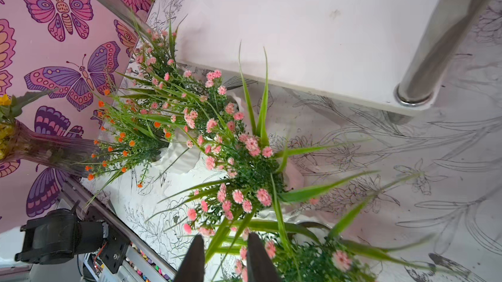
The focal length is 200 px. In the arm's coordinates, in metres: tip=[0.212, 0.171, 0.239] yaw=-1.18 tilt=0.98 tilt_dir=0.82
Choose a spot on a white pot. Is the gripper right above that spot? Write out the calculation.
White pot: pixel (185, 164)
Where the gripper would land: (279, 237)
Offset right in the image ≈ -0.211 m
Offset up in the image ≈ 0.107 m
Image right, in the arm's axes = (cos(yaw), sin(yaw)) = (cos(-1.18), sin(-1.18)) = (0.381, -0.925)
Image up, in the arm's axes = (-sin(yaw), cos(yaw)) = (0.925, 0.381)
Move = offset right × image right + offset up × image up = -0.211 × (0.381, -0.925) + 0.107 × (0.925, 0.381) = (0.019, 0.236) m
New position = tip + move = (0.212, 0.171) + (0.019, 0.236) = (0.231, 0.407) m
Length of the move = √(0.019² + 0.236²) = 0.237 m
Lined up (within 0.02 m)? 0.237 ≥ 0.02, so no
